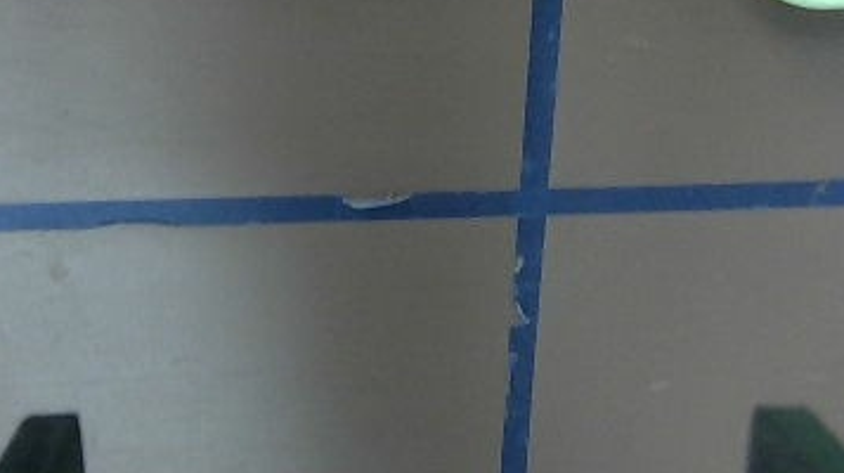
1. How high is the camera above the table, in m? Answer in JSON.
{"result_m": 0.343}
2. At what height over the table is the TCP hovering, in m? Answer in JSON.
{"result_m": 0.205}
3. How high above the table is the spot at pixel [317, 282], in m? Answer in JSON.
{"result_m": 0.000}
